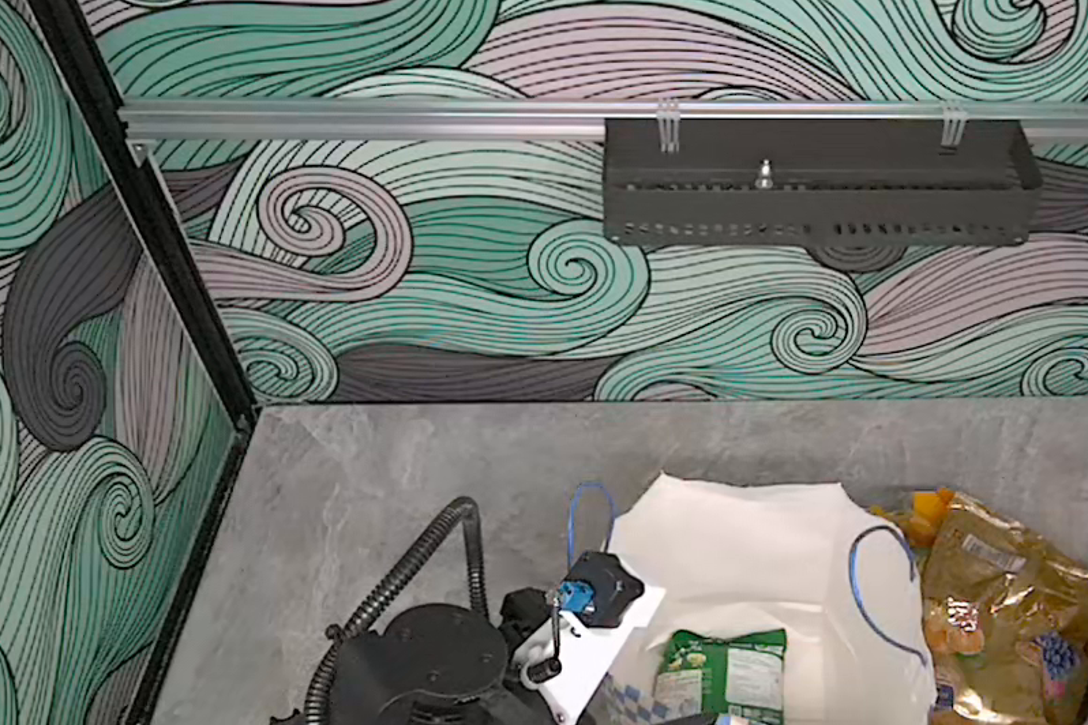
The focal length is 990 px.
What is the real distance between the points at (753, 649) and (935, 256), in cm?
50.2
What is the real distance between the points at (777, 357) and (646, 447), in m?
0.20
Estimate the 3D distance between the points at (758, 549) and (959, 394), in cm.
50.4
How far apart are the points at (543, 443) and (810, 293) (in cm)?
37.2
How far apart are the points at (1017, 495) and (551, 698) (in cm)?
79.8
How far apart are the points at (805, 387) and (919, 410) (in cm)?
14.9
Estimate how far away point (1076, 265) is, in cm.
114.6
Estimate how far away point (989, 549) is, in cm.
100.1
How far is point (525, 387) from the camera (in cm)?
125.9
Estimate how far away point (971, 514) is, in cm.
103.2
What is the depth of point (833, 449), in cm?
121.1
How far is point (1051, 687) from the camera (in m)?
0.94
